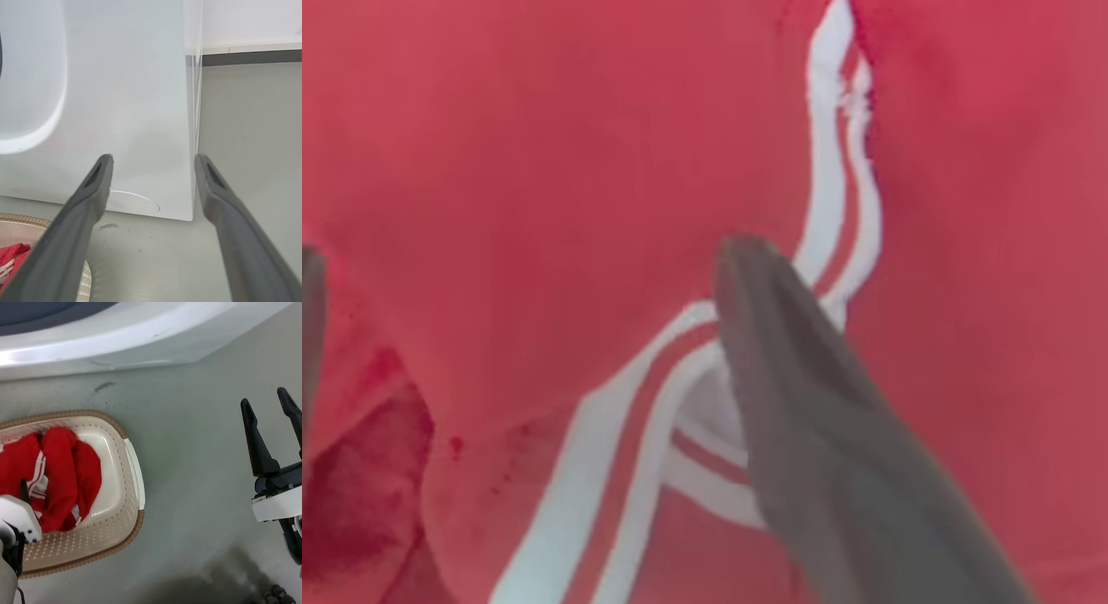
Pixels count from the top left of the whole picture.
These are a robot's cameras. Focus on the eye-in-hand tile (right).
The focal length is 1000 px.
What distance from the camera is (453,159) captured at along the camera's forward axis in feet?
0.46

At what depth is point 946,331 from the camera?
168 millimetres

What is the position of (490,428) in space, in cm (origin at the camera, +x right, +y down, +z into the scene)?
(-3.0, 1.8, 13.9)

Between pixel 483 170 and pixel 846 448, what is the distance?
3.04 inches

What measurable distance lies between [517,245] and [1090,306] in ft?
0.31

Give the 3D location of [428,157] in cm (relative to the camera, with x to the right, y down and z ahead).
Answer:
(-4.0, -2.1, 13.9)

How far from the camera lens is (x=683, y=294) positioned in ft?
0.49

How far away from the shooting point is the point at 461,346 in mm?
134

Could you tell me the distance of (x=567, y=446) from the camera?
0.14 meters

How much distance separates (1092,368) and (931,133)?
4.5cm

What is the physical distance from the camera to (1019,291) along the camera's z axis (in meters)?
0.17

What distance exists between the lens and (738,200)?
0.505 feet

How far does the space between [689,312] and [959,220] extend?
0.166ft

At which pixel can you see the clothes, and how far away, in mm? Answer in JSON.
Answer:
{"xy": [571, 98], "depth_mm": 148}

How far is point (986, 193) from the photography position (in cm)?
17.0
